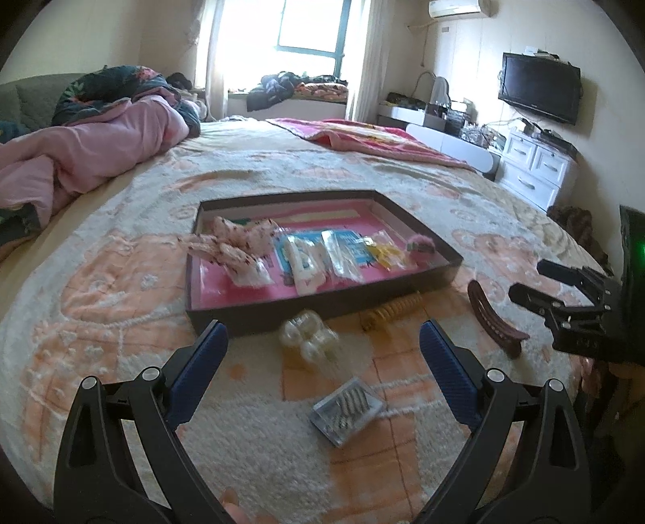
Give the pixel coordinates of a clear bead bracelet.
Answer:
(308, 335)

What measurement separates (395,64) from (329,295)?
3317 millimetres

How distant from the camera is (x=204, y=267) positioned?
0.856ft

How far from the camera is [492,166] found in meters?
1.40

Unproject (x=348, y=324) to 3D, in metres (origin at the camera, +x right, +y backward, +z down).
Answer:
(0.024, -0.221, 0.062)

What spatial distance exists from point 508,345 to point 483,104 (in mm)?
2462

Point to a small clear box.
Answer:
[347,411]

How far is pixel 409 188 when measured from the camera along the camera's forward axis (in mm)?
590

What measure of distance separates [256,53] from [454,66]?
233.9cm

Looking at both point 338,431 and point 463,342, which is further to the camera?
point 463,342

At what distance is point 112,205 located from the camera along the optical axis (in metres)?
0.37

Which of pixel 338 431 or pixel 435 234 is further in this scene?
pixel 435 234

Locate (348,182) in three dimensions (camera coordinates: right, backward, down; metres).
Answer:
(0.062, -0.554, -0.171)

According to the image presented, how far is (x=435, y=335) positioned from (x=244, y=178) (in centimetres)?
51.9

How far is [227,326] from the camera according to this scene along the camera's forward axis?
18.4cm

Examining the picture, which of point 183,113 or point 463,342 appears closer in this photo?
point 463,342

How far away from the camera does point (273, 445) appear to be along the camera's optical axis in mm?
123

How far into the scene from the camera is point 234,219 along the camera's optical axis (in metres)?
0.36

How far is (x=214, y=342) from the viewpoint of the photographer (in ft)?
0.31
